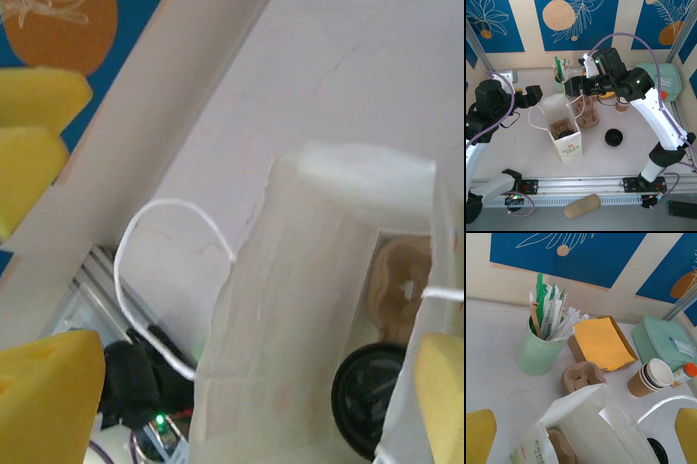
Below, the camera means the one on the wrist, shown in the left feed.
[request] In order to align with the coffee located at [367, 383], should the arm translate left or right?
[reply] Right, I think.
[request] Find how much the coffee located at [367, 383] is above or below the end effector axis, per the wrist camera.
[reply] Approximately 21.6 cm down.
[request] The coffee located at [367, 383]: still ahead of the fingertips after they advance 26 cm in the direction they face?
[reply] no
